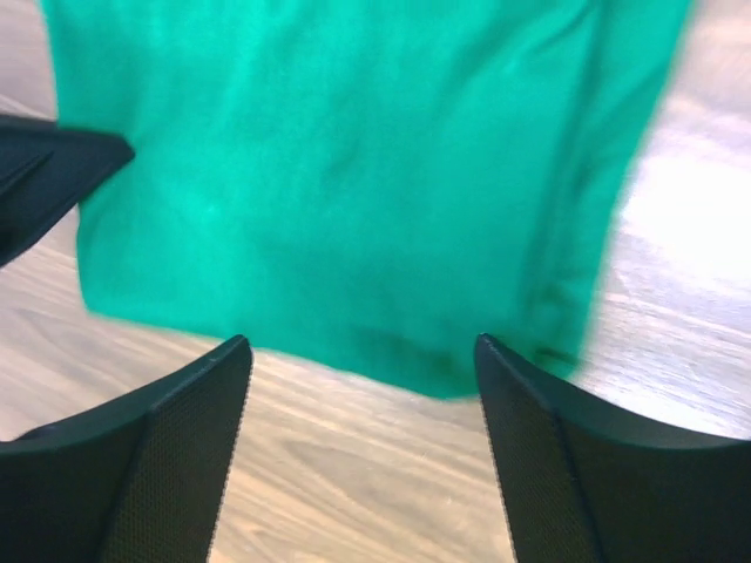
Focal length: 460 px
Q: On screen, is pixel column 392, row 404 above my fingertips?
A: no
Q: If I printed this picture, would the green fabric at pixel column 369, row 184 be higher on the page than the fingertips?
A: yes
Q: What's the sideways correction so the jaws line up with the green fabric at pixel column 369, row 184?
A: 0.1 inches to the right
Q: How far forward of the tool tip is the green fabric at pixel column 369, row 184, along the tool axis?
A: roughly 3.5 inches
